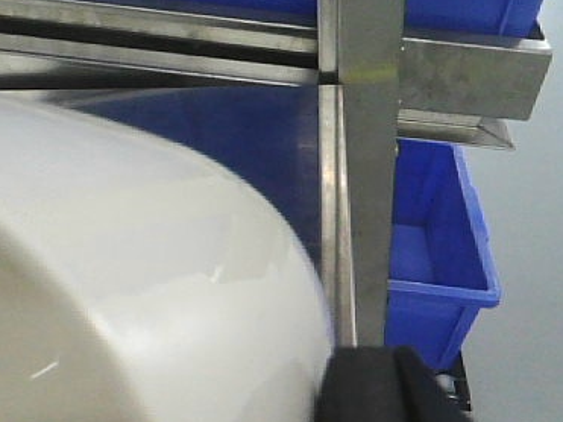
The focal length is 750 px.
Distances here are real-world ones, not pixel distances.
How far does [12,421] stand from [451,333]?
1032mm

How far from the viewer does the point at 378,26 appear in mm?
555

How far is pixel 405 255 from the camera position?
1.295 m

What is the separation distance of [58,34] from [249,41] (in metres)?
0.157

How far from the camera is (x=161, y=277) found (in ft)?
0.284

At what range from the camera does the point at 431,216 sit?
1.366 metres

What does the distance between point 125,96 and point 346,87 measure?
169mm

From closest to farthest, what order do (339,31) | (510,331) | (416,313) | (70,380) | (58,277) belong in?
(58,277) < (70,380) < (339,31) < (416,313) < (510,331)

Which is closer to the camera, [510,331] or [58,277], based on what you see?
[58,277]

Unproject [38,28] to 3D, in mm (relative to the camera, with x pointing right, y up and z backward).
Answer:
(-199, 150, -614)

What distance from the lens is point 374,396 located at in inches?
4.12

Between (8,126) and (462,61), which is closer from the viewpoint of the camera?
(8,126)

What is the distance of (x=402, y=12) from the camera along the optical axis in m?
0.543

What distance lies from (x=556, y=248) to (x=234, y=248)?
1.619 metres

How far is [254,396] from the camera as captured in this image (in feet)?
0.300

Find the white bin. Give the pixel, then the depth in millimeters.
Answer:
(34, 316), 167 millimeters

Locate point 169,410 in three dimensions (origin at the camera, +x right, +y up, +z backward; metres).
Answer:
(-0.011, -0.020, -0.077)

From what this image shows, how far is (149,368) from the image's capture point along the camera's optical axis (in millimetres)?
76
